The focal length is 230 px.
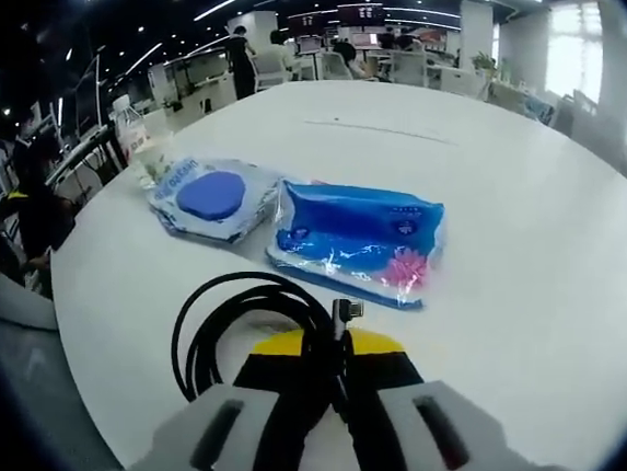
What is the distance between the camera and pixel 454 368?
0.108m

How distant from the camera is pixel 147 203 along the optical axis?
11.81 inches

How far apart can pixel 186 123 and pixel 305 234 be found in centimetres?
497.4

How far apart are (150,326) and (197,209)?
0.141 meters

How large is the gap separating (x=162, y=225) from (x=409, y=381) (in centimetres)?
30.1

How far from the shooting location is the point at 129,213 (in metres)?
0.291

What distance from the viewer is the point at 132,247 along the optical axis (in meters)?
0.229

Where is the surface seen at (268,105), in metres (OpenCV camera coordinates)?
(-0.139, -0.386, 0.605)

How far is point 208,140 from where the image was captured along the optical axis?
45.2 cm

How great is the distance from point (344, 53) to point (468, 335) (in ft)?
7.934

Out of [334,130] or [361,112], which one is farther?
[361,112]

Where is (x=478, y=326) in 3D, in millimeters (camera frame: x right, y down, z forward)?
(115, 65, 122)

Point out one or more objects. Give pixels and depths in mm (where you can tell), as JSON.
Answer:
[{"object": "coiled black cable", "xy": [239, 321]}, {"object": "white table", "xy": [542, 248]}, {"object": "blue oval lid", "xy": [215, 195], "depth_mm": 254}, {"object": "blue wet-wipe pack", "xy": [358, 240], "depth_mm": 179}, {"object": "green plant", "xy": [484, 61]}]

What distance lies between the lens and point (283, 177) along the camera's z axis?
0.829ft

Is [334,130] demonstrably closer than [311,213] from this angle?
No

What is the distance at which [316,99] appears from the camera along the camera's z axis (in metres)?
0.593

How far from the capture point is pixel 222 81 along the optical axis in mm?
3349

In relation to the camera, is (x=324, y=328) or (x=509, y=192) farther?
(x=509, y=192)
